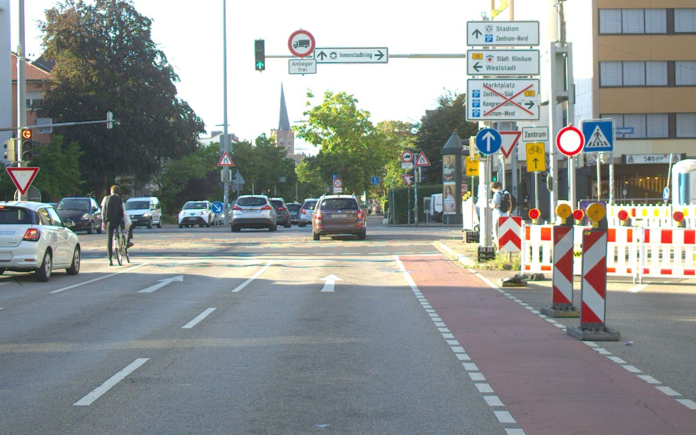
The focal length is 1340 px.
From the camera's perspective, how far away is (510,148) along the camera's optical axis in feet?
97.6

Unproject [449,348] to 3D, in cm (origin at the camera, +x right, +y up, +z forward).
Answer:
(105, -135, 1383)

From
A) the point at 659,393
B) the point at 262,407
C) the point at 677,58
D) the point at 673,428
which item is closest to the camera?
the point at 673,428

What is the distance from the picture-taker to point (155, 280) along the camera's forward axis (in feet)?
83.2

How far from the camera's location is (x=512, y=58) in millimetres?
35150

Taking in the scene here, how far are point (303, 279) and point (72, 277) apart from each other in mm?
4544

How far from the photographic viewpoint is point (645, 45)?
72001mm

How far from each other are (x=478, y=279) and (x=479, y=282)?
0.86 metres

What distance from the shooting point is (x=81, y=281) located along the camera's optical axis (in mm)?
24878

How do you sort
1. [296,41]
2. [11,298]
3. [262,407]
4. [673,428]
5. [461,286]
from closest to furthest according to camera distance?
[673,428] < [262,407] < [11,298] < [461,286] < [296,41]

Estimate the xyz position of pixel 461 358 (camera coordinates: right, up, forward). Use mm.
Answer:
(1097, -1353, 12970)

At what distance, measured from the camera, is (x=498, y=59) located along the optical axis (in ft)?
115

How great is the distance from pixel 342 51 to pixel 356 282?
1202 cm

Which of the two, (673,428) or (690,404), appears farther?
(690,404)

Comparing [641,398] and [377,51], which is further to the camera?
[377,51]

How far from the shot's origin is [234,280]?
25.3 metres

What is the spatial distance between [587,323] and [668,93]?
59.7 metres

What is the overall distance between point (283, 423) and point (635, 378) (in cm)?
379

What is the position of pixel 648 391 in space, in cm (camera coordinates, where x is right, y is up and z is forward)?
(247, -142, 1100)

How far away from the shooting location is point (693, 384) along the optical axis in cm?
1135

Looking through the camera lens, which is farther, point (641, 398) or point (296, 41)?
point (296, 41)

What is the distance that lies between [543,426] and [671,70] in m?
65.7

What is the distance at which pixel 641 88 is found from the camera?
7199 centimetres
